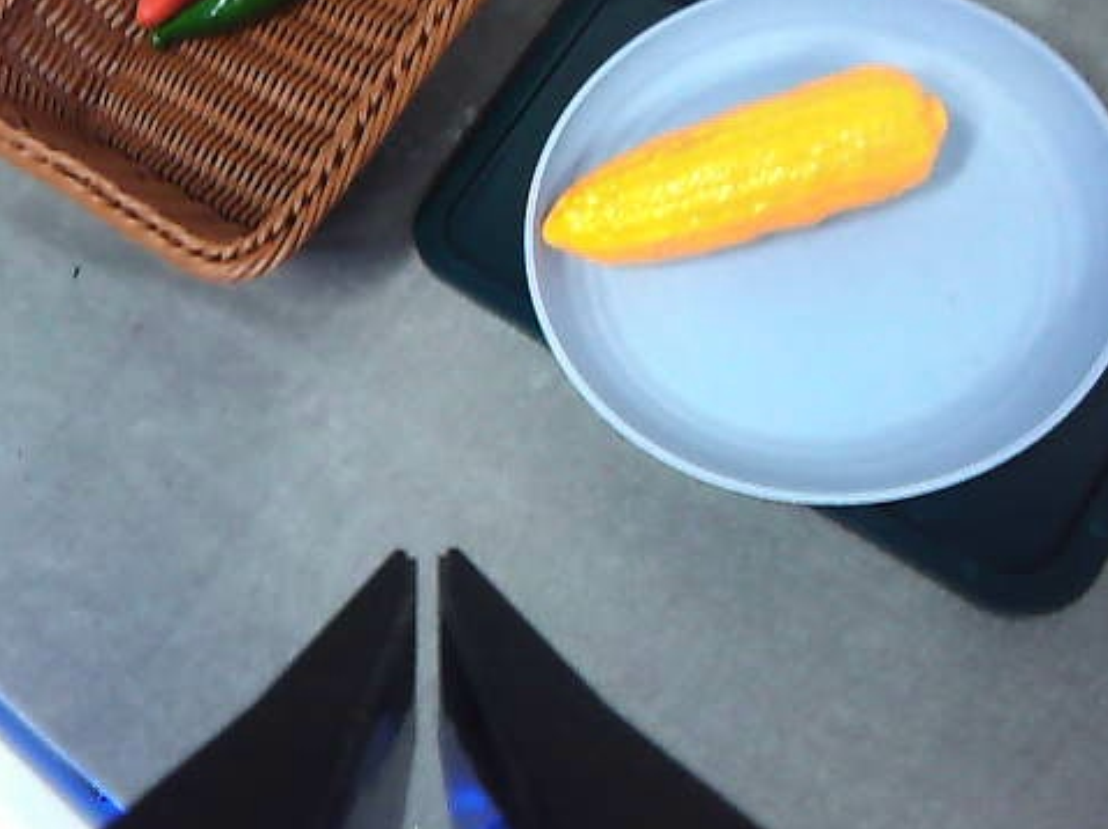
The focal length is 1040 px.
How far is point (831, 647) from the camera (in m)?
0.341
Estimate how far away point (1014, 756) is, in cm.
31.8
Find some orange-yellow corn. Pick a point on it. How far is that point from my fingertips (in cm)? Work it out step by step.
Where the fingertips would meet: pixel (430, 581), depth ≈ 12.3 cm
Orange-yellow corn: pixel (747, 165), depth ≈ 35.2 cm
Ahead = object depth - fingertip depth = 35.2 - 12.3 = 22.9 cm
Right of the fingertips ≈ 10.8 cm
Down from the fingertips ≈ -8.5 cm
Straight-line distance = √(ahead² + right² + down²) = √(22.9² + 10.8² + (-8.5)²) = 26.7 cm
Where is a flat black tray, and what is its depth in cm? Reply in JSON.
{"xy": [983, 540], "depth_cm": 33.9}
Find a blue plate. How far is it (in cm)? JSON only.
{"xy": [865, 367], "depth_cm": 36.2}
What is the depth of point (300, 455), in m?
0.409
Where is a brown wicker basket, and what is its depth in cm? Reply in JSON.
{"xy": [242, 100], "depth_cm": 46.4}
